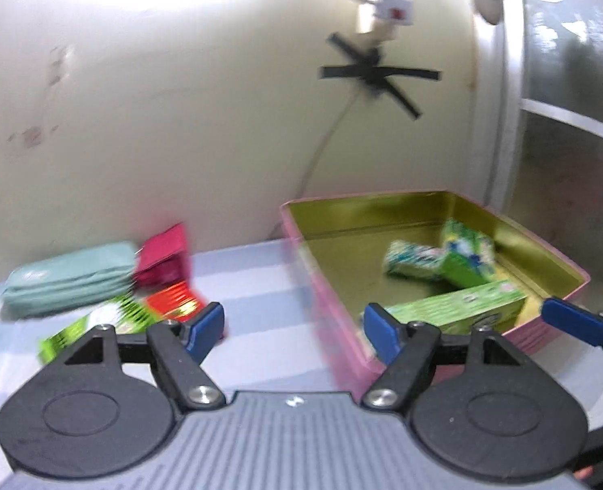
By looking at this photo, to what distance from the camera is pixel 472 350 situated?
0.08m

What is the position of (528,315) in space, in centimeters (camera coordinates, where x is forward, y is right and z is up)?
(27.9, 27.4, -8.6)

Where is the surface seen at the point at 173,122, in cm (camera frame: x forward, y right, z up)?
(33.4, -16.2, 15.5)

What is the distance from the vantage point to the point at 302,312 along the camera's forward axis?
1.008 ft

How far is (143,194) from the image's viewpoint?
362 millimetres

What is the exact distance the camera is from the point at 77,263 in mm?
327

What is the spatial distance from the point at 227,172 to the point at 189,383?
36.0 cm

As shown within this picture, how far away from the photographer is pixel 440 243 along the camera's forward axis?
0.44m

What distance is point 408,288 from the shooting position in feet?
1.12

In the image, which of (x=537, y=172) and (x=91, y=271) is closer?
(x=91, y=271)

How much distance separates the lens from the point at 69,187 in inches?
12.33

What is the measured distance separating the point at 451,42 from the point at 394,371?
57.3 centimetres

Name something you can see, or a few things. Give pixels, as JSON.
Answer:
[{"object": "pink tin", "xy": [559, 260]}]

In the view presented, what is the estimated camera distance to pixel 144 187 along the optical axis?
0.36 meters

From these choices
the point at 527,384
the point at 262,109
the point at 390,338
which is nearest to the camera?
the point at 527,384

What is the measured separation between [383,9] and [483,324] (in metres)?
0.39

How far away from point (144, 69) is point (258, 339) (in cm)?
34.0

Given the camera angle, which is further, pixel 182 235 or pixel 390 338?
pixel 182 235
